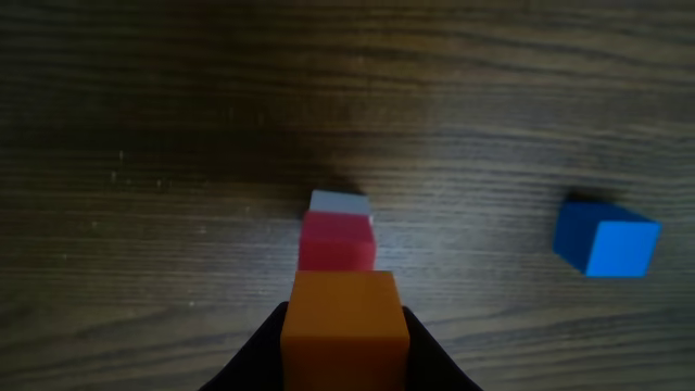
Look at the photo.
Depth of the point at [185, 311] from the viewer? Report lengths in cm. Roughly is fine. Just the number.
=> 18
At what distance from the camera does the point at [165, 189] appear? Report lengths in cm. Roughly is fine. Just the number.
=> 16
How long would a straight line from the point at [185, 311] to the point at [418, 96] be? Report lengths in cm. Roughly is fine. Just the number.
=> 16
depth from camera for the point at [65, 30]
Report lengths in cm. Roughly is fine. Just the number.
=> 14
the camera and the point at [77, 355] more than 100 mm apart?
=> yes
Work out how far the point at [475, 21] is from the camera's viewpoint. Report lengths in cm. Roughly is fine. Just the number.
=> 14
